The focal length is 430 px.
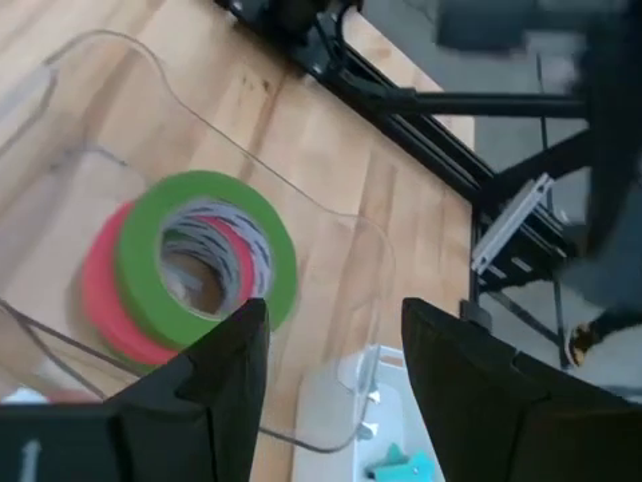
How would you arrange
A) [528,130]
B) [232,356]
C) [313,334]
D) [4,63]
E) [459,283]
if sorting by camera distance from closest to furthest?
[232,356] → [4,63] → [313,334] → [459,283] → [528,130]

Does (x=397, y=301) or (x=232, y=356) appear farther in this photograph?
(x=397, y=301)

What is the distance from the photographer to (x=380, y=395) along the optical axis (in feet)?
1.359

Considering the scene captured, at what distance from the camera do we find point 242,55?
460 mm

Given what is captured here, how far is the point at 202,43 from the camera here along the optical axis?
0.431 meters

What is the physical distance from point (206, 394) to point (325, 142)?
1.493 ft

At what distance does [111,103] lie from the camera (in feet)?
1.146

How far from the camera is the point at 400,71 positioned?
0.643 m

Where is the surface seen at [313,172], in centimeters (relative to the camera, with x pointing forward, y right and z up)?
(46.8, -0.8, 7.4)

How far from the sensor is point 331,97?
1.731 ft

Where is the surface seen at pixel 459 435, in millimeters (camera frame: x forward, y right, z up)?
(77, 24, -35)

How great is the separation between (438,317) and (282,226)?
22.8 cm

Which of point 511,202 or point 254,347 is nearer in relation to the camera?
point 254,347

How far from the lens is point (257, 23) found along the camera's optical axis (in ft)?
1.508

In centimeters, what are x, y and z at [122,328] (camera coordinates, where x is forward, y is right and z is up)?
(25.1, -11.9, -5.2)

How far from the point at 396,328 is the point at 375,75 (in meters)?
0.326

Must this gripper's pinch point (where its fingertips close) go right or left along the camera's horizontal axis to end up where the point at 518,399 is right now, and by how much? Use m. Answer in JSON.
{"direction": "right", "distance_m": 0.023}

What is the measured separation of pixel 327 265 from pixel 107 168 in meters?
0.218

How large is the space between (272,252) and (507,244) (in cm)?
50.7

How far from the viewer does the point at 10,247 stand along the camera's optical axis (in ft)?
0.893

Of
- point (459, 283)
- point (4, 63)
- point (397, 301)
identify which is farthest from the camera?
point (459, 283)

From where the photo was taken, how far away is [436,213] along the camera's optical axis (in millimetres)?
583

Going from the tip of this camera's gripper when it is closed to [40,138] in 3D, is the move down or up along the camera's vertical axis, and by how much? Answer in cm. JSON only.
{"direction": "up", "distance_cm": 9.5}

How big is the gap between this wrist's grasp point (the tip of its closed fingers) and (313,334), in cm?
29.6

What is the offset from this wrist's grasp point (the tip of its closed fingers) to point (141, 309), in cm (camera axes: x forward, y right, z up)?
(12.5, -10.4, -1.8)

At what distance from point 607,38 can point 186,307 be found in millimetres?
230

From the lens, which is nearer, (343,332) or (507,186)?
(343,332)
